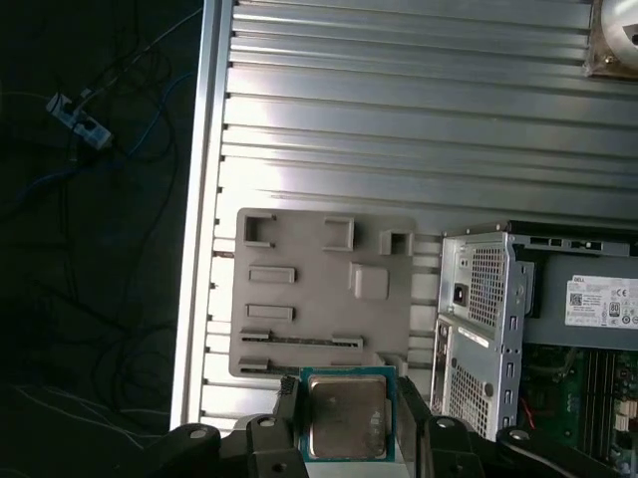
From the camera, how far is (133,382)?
1323 millimetres

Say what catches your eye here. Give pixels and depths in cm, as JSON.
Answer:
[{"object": "grey parts tray", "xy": [320, 330], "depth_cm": 48.0}, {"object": "cpu", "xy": [347, 427], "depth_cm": 15.0}, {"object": "open computer case", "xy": [479, 299], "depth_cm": 39.7}, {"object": "ribbed metal table", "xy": [399, 119], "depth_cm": 49.4}]

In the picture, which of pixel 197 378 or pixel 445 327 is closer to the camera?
pixel 445 327

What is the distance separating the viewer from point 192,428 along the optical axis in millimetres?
109

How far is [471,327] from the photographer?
1.267 ft

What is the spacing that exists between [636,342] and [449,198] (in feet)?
0.782

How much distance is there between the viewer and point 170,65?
134.2 cm

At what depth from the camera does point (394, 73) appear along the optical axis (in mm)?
495

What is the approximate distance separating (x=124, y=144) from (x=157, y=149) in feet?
0.371

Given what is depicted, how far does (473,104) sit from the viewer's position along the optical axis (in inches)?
19.46

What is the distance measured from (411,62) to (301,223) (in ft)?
0.811

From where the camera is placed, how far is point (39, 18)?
52.75 inches

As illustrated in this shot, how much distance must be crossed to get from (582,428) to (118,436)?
4.524 ft

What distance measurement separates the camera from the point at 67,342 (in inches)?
51.94

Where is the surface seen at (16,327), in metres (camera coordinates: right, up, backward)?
(-1.016, -0.273, -1.319)

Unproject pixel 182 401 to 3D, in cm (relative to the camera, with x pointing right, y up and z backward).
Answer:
(-16.6, -19.3, -48.6)

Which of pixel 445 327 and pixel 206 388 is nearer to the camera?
pixel 445 327

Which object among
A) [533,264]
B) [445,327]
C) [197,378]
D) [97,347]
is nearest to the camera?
[533,264]
